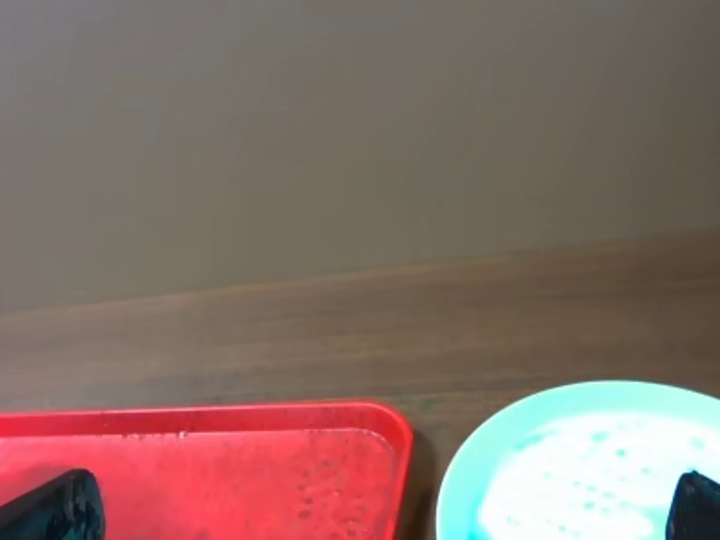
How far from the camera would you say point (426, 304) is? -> 21.6 inches.
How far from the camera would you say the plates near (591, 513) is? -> 11.2 inches.
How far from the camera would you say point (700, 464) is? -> 11.6 inches.
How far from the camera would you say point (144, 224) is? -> 26.6 inches.
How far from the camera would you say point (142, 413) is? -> 17.9 inches.
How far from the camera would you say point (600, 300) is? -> 19.2 inches.
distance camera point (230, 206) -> 25.5 inches.
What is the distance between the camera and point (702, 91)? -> 20.3 inches.
